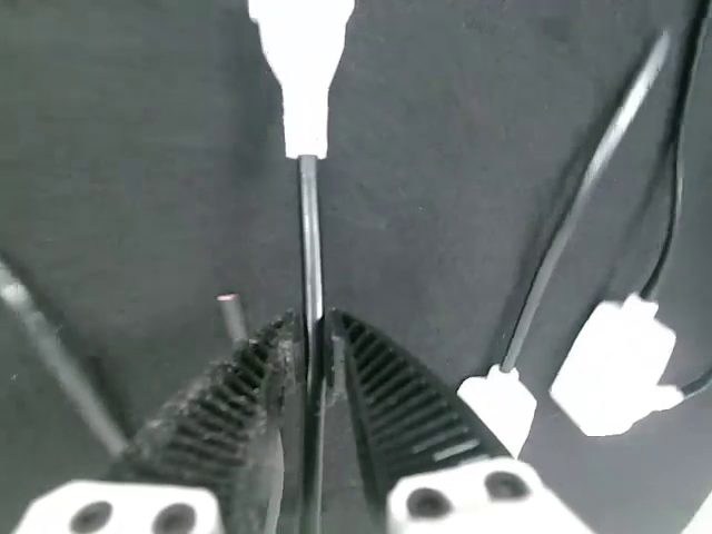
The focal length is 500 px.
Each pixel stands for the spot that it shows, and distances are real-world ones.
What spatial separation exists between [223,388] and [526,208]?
0.132 m

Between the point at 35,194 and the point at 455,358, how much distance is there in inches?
6.18

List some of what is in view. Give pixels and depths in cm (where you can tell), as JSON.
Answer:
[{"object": "black cable", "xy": [308, 234]}, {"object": "small white plug", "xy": [501, 406], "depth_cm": 21.0}, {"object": "white block", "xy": [617, 361]}]

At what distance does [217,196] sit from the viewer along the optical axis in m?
0.148

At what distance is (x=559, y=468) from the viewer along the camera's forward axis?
0.263 meters

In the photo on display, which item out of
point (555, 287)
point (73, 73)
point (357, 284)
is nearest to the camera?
point (73, 73)

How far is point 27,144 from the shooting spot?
128mm

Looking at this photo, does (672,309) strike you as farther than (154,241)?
Yes

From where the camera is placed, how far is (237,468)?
0.083 m

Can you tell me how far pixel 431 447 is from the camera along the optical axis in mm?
88

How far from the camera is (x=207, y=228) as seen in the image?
0.496 feet

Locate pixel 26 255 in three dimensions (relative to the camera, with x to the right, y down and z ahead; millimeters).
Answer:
(-88, -1, 138)

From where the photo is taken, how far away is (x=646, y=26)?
0.555ft

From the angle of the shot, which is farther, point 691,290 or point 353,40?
point 691,290

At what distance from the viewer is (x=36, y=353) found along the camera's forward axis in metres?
0.151

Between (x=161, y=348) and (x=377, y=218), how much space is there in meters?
0.082

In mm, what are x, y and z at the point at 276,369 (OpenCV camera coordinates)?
(-16, 24, 109)
